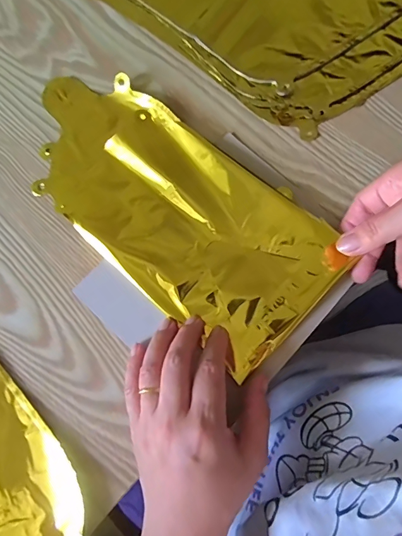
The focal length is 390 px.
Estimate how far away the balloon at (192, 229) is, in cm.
32.7
